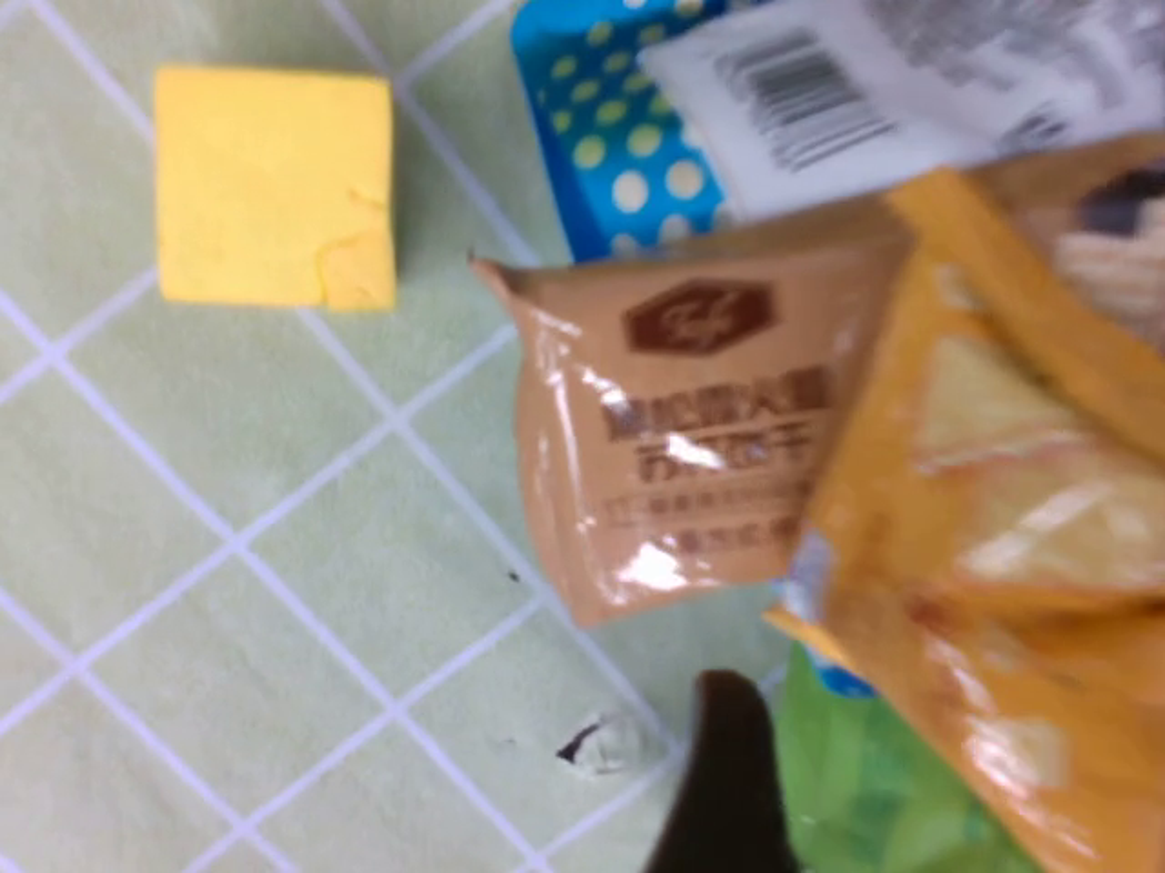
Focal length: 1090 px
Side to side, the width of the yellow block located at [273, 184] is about 3.5 cm.
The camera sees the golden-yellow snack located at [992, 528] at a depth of 12.5 cm.
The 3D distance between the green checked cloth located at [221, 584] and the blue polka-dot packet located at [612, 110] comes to 11.7 cm.
